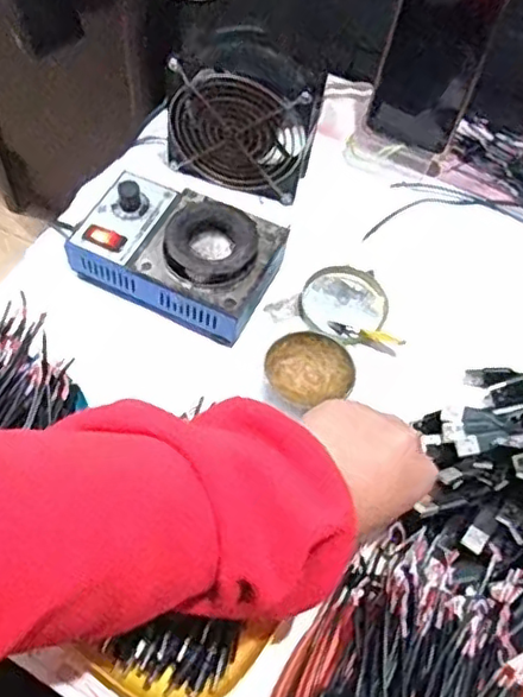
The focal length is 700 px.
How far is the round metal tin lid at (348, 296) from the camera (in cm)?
55.2
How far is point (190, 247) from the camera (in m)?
0.52
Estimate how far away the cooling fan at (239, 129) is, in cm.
57.7
